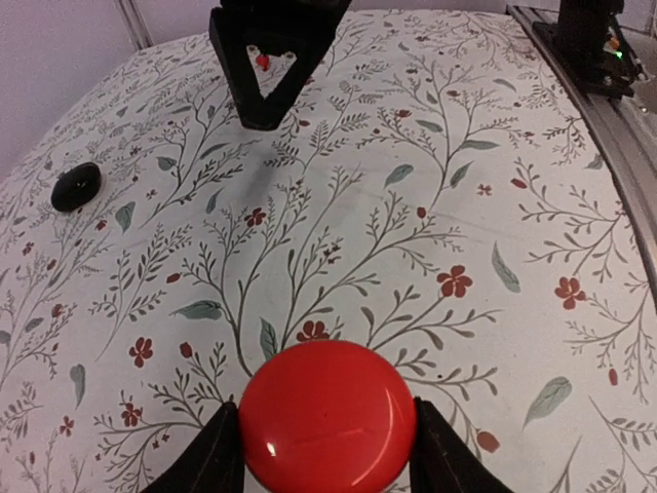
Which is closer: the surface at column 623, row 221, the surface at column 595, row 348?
The surface at column 595, row 348.
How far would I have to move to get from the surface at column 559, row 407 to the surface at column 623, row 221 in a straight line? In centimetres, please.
About 13.0 centimeters.
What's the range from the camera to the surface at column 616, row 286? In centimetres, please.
About 14.2 centimeters.
